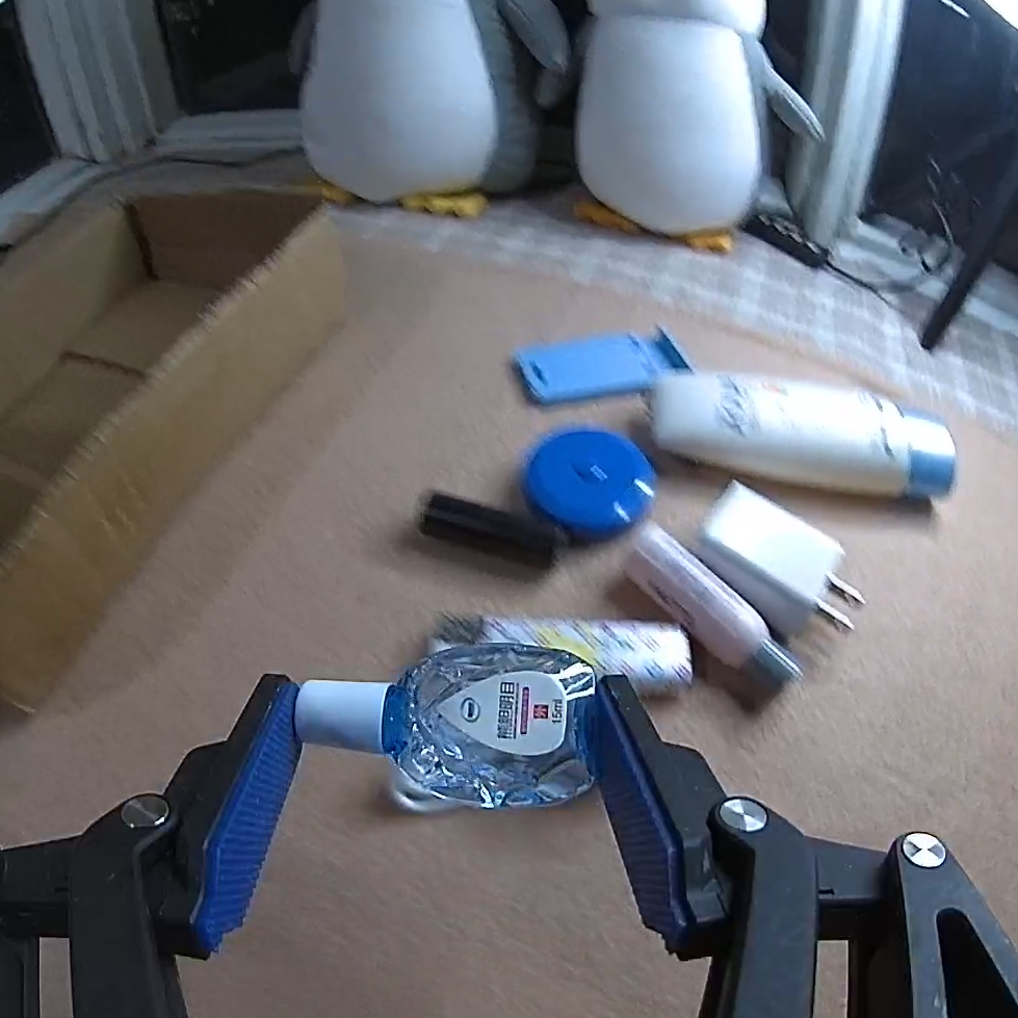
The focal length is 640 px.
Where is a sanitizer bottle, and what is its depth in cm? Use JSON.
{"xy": [488, 727], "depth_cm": 10.3}
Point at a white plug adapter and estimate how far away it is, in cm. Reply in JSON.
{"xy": [771, 557], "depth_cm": 19.3}
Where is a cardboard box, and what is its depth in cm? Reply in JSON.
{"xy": [135, 333], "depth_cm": 32.8}
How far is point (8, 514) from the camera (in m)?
0.253
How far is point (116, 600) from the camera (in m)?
0.226
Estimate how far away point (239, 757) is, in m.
0.088
